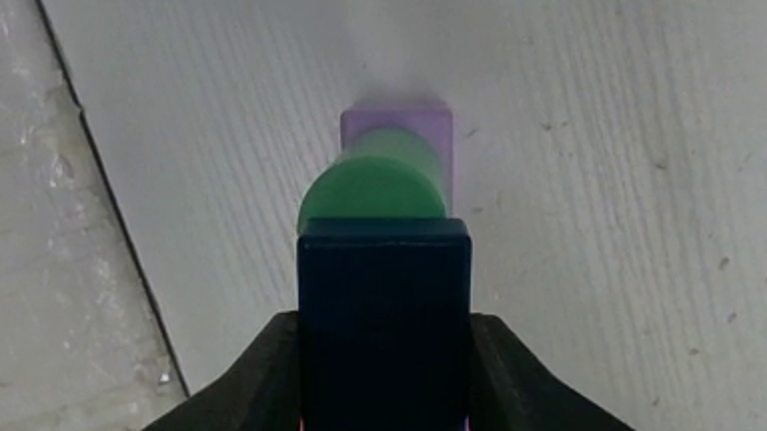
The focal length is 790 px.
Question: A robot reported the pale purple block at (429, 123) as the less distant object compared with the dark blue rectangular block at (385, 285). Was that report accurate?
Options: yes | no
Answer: no

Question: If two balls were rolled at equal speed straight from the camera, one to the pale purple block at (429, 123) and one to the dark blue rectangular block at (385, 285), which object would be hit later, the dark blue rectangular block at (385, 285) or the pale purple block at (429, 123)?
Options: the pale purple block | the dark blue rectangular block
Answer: the pale purple block

